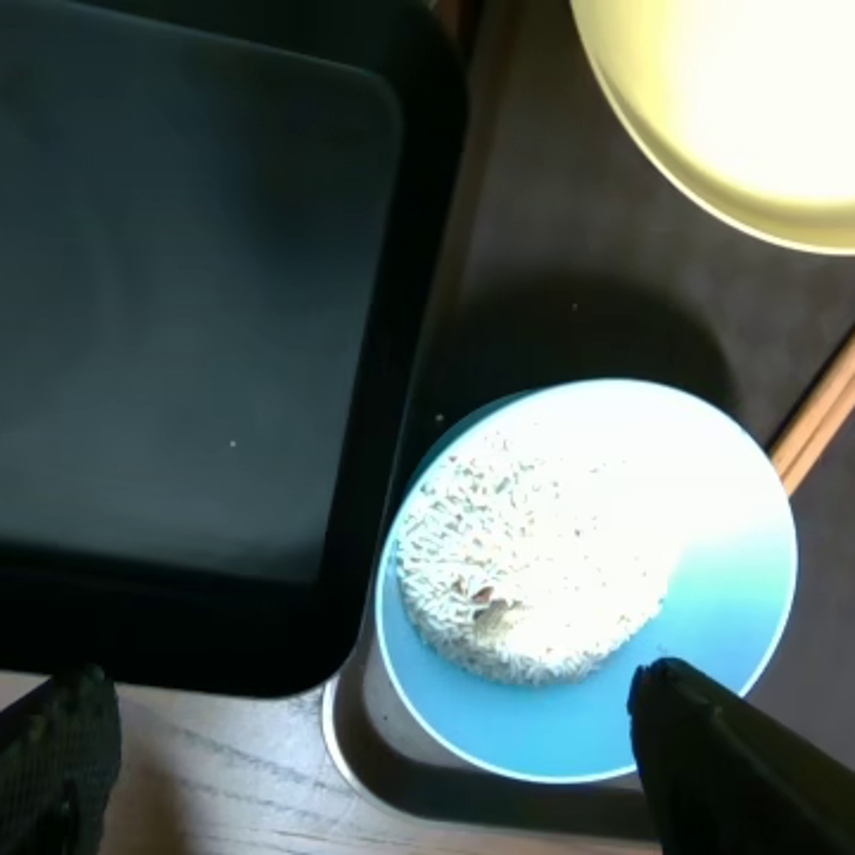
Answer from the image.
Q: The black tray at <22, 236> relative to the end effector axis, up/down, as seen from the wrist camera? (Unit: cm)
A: 2.5 centimeters up.
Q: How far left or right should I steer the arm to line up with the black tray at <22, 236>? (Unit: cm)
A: 9.8 centimeters to the left.
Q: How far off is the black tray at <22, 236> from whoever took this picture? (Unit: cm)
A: 21.8 centimeters.
